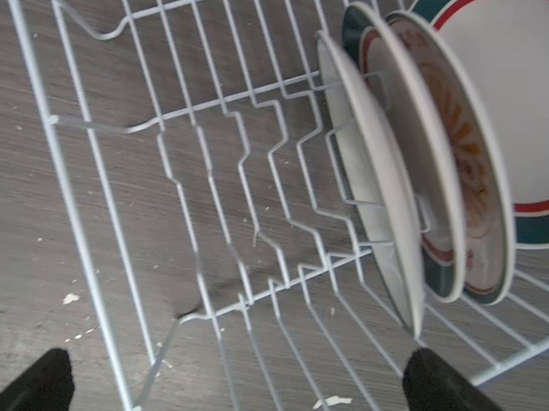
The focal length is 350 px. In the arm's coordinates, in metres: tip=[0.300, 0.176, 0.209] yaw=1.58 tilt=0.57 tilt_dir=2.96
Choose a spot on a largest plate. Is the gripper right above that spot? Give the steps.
Largest plate: at (536, 105)
Going straight down, the gripper lands at: (219, 254)
Error right in the picture ≈ 0.168 m
Error up in the picture ≈ 0.091 m
Picture right, in the arm's axes = (cos(yaw), sin(yaw)) = (cos(1.58), sin(1.58)) = (-0.009, 1.000)
Picture up, in the arm's axes = (-sin(yaw), cos(yaw)) = (-1.000, -0.009)
Move = error right × picture right + error up × picture up = 0.168 × (-0.009, 1.000) + 0.091 × (-1.000, -0.009) = (-0.093, 0.167) m
Goal = tip + move = (0.300, 0.176) + (-0.093, 0.167) = (0.207, 0.343) m
Distance to move = √((-0.093)² + 0.167²) = 0.191 m
Lined up (within 0.02 m)? 0.191 ≥ 0.02, so no
